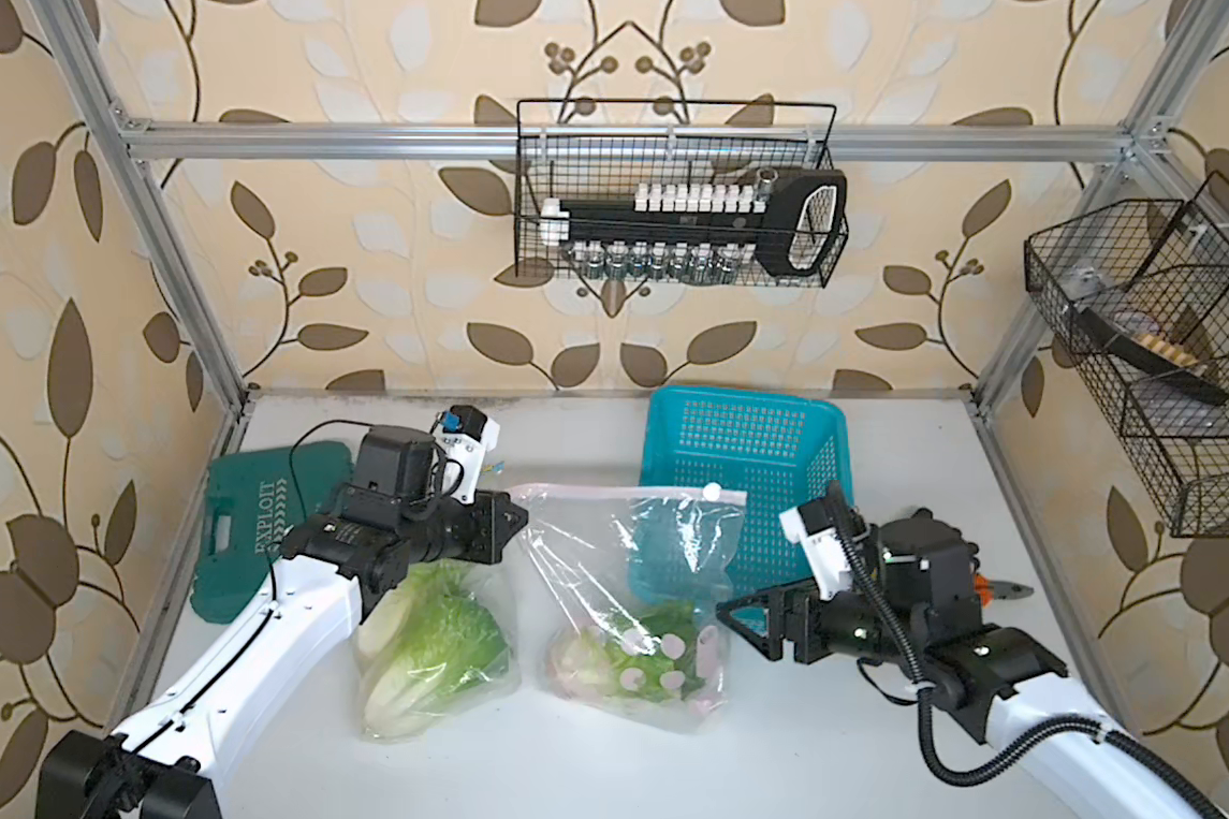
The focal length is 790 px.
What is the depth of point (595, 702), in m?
0.85
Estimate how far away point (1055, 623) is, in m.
0.98
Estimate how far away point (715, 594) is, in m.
0.78
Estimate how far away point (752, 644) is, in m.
0.73
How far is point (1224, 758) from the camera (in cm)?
82.3
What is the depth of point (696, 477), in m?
1.13
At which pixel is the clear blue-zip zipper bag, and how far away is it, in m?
(462, 670), 0.850 m
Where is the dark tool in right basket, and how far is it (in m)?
(1092, 325), 0.773 m
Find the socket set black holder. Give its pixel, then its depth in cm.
(791, 220), 84.9 cm
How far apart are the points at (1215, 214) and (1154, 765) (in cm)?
64.2
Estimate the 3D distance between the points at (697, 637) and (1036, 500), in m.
0.69
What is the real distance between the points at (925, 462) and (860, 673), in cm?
54.2
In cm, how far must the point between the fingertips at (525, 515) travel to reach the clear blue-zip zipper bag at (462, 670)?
18.3
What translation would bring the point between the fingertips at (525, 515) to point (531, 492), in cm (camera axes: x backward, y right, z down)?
-0.1, 0.7, -2.5
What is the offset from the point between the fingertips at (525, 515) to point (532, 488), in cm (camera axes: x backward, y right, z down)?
0.1, 0.8, -2.8
